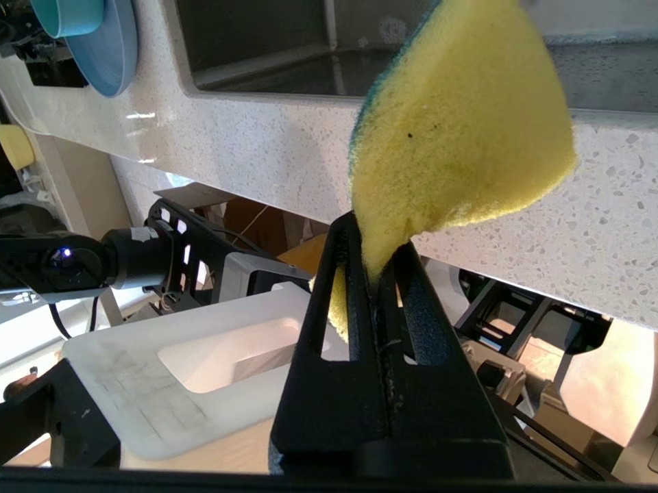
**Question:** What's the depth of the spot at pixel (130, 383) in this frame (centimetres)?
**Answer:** ~29.2cm

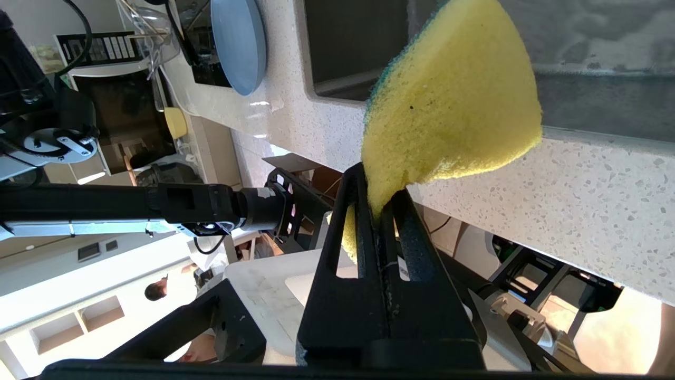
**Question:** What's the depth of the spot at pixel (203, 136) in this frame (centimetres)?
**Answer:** ~124.6cm

